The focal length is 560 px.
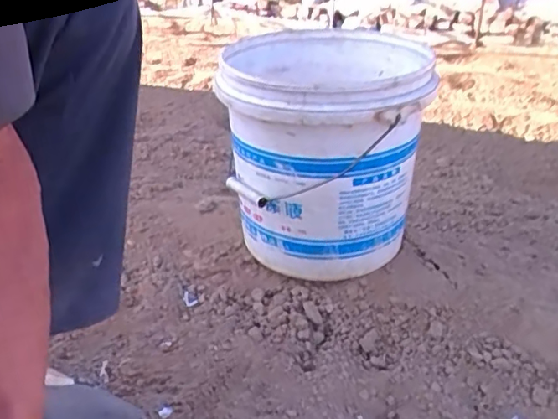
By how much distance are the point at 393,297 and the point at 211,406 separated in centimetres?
25.2

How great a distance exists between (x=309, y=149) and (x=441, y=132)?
2.590ft

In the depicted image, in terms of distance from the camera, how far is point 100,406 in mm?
493

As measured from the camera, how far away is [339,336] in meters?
0.655

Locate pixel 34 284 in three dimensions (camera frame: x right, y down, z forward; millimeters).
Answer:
(-130, 40, 296)

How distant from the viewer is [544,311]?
0.631m

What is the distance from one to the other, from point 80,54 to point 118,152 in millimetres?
102

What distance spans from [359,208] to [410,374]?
0.626 ft

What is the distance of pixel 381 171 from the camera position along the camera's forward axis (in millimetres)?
622

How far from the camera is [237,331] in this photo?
2.191 ft

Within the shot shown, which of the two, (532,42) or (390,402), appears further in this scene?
(532,42)

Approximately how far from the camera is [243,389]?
23.04 inches

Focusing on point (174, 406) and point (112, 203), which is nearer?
point (112, 203)

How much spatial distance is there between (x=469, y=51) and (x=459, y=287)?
89.52 inches

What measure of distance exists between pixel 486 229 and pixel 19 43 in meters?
0.799

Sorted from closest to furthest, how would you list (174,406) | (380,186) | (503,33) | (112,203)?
1. (112,203)
2. (174,406)
3. (380,186)
4. (503,33)

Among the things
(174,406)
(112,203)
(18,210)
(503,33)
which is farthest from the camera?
(503,33)

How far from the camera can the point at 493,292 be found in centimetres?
65.6

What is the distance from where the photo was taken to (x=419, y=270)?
0.706 m

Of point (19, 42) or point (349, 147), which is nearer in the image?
point (19, 42)

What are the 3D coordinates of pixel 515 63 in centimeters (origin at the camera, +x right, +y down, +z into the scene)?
(97.9, -60.5, 230.1)

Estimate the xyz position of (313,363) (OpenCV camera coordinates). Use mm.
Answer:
(39, 172, 623)

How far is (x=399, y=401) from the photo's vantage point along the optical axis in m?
0.578
